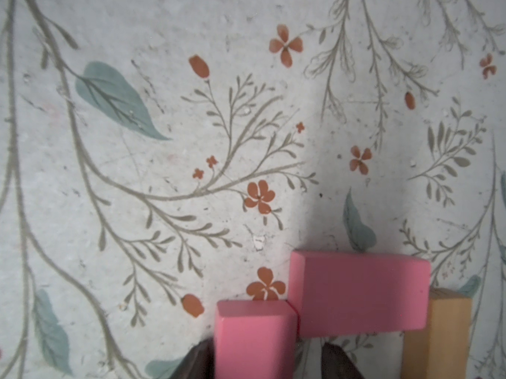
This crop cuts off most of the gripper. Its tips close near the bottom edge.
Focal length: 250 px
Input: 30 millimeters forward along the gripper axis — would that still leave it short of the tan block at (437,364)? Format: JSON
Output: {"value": false}
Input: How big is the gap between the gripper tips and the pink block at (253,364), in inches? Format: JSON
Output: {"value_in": 0.5}
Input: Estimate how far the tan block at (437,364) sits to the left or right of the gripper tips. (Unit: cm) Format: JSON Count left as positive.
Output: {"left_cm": -7.6}
